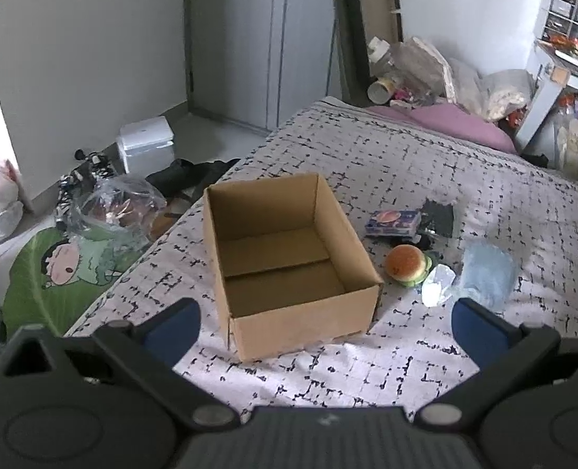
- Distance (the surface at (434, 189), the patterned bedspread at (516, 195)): 16.5 centimeters
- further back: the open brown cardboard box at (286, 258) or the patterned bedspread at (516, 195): the patterned bedspread
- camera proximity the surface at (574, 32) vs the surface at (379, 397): the surface at (379, 397)
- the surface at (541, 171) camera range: 68.3 centimeters
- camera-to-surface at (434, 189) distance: 65.1 centimeters
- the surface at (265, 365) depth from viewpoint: 41.4 centimeters
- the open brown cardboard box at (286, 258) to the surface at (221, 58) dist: 134.3 centimeters
